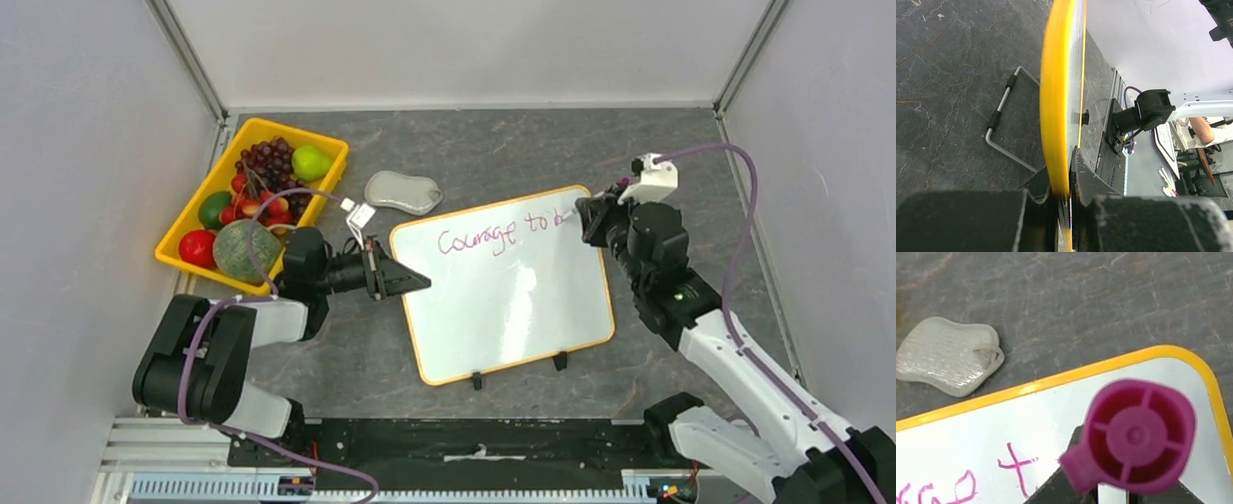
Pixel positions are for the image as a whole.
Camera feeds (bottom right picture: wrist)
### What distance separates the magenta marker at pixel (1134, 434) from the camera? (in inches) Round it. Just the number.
3

